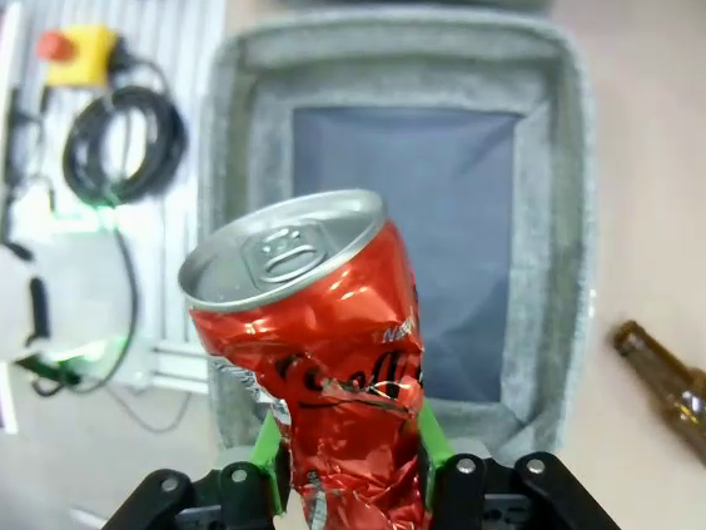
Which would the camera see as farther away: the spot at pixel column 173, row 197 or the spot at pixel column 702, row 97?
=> the spot at pixel column 173, row 197
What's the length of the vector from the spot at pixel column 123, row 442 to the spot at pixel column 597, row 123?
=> roughly 1606 mm
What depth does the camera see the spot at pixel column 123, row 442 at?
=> roughly 1348 mm
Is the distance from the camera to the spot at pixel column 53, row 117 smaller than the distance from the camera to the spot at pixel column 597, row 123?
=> no
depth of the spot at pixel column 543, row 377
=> roughly 288 mm
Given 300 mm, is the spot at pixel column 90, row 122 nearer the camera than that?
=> no
